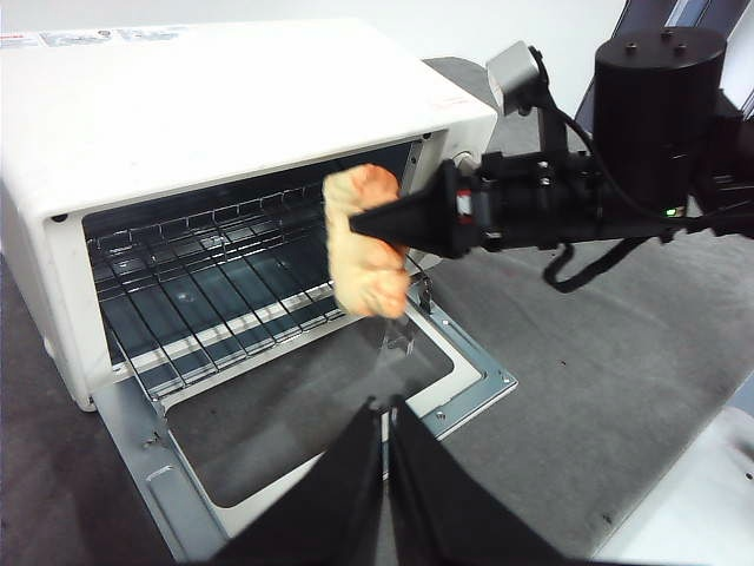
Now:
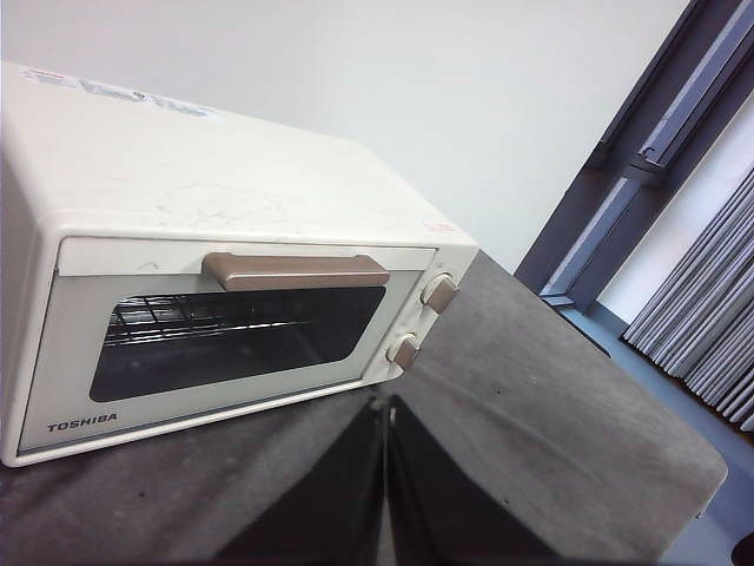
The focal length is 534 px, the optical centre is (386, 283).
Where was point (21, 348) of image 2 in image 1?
[54, 320]
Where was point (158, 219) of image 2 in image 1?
[132, 178]
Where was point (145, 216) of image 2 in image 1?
[119, 177]
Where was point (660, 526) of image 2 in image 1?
[734, 362]
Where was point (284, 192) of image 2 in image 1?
[266, 108]
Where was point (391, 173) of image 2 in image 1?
[392, 47]
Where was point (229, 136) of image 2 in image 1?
[203, 54]
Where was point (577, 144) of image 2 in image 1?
out of view
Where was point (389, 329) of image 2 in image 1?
hidden
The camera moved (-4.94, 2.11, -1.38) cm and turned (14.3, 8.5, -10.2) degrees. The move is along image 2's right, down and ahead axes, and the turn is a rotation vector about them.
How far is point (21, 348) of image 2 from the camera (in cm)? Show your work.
Same point in image 1: (54, 320)
Lens distortion: small
With the camera's turn undone = (54, 320) rotated by (-14.3, -8.5, 10.2) degrees = (-98, 393)
Parallax in x = -98 - 21 = -119 px
Pixels from centre = -98 - 386 = -484 px
Depth = (focal length × move right - pixels from centre × move ahead) / parallax = (534 × (-4.94) - (-484) × (-1.38)) / (-119) = (-2637.96 - 667.92) / (-119) = -3305.88 / (-119) = 27.8 cm
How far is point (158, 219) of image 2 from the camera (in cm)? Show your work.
Same point in image 1: (132, 178)
Lens distortion: small
With the camera's turn undone = (132, 178) rotated by (-14.3, -8.5, 10.2) degrees = (49, 256)
Parallax in x = 49 - 158 = -109 px
Pixels from centre = 49 - 386 = -337 px
Depth = (focal length × move right - pixels from centre × move ahead) / parallax = (534 × (-4.94) - (-337) × (-1.38)) / (-109) = (-2637.96 - 465.06) / (-109) = -3103.02 / (-109) = 28.5 cm
